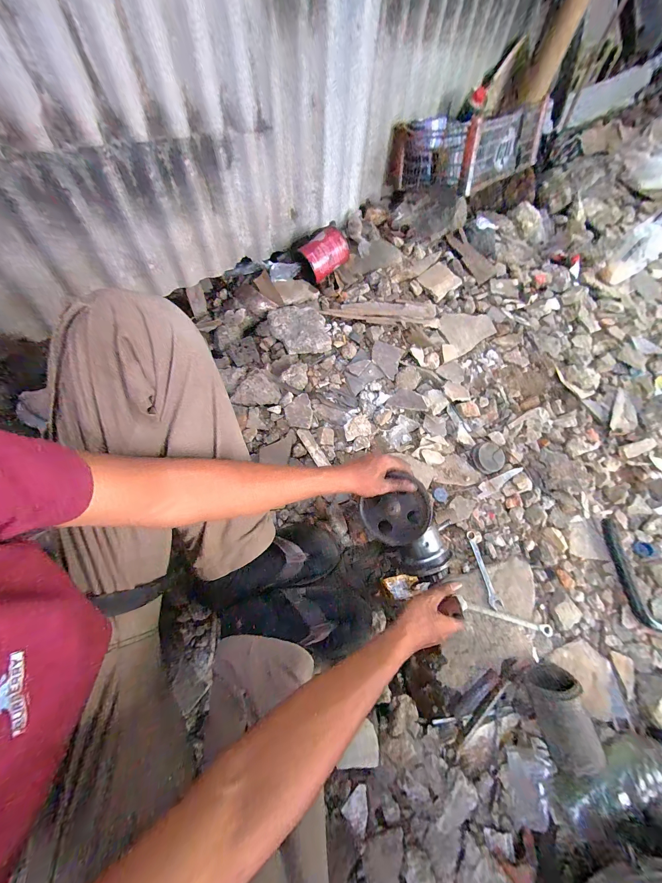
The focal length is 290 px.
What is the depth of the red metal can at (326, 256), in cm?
83.0
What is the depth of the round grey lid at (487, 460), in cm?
68.4
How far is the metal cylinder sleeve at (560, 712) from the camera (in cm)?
47.6
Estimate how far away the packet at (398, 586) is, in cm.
58.3
